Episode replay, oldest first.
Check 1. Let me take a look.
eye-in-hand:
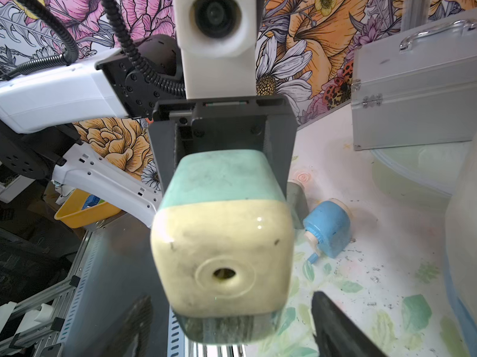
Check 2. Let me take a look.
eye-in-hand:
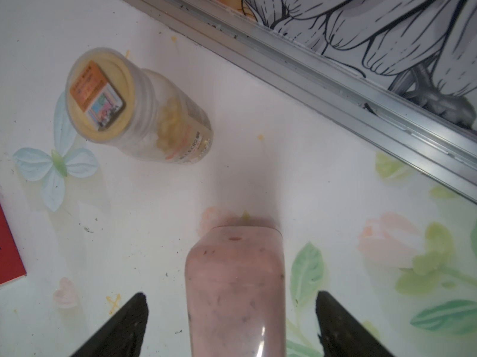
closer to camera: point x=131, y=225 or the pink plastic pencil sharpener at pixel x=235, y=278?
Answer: pink plastic pencil sharpener at pixel x=235, y=278
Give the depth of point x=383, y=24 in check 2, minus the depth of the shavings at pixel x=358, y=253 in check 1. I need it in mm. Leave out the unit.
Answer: -213
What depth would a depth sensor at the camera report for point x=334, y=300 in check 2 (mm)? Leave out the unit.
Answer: 83
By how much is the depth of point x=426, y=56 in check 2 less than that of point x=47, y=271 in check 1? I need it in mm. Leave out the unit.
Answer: 911
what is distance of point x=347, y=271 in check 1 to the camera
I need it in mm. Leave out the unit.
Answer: 347
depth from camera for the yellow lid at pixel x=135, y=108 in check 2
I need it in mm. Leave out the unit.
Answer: 90
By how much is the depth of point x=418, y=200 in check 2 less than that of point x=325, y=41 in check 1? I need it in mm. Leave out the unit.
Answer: 425
